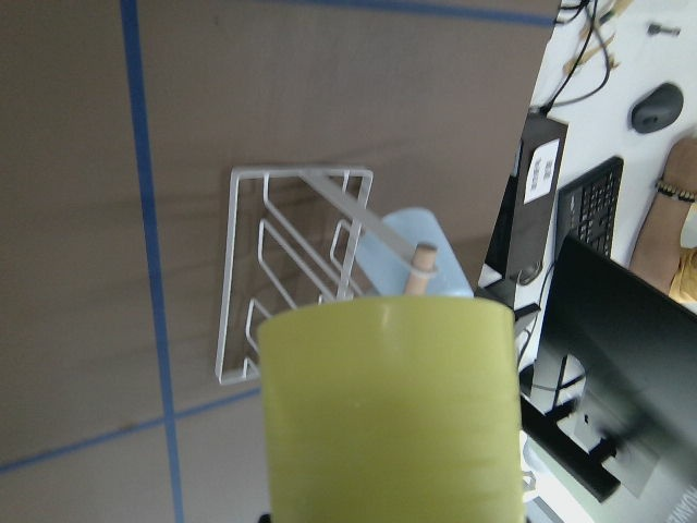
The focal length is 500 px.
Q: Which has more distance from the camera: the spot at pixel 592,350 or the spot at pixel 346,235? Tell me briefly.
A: Probably the spot at pixel 592,350.
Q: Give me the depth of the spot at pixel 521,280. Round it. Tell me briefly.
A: Roughly 82 centimeters from the viewpoint.
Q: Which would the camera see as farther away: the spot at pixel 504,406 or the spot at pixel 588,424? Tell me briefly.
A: That's the spot at pixel 588,424.
